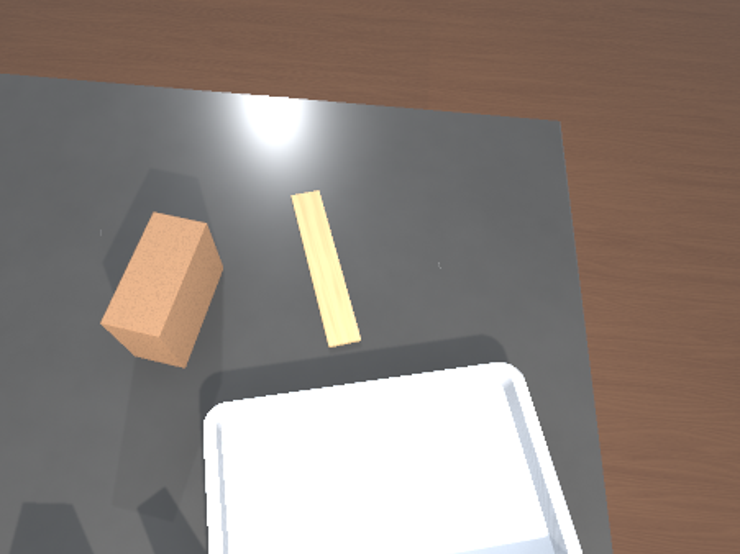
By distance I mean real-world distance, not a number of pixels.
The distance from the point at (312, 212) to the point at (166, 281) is 139 millimetres.
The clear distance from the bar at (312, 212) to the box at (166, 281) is 63 millimetres.
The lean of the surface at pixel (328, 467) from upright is 90°.
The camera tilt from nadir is 30°.
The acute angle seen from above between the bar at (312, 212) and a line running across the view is 75°.
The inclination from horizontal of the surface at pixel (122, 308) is 0°.
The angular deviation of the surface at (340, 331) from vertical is 90°.
